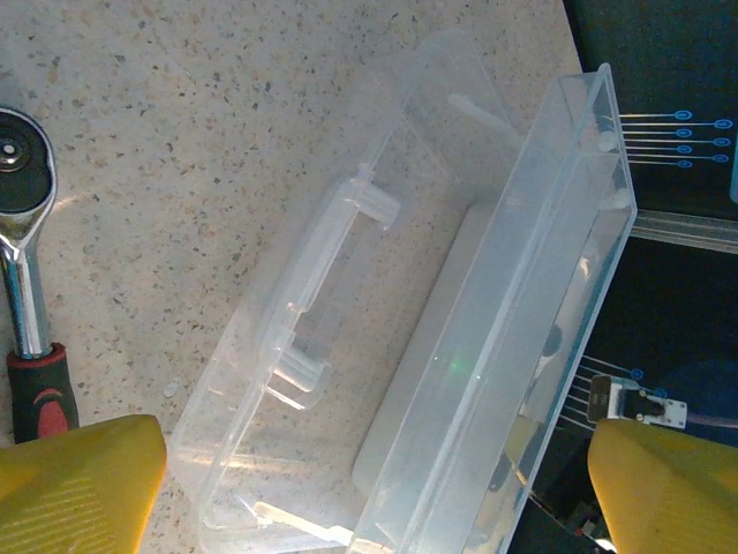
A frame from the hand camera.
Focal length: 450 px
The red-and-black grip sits 16 cm from the camera.
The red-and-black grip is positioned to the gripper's left.
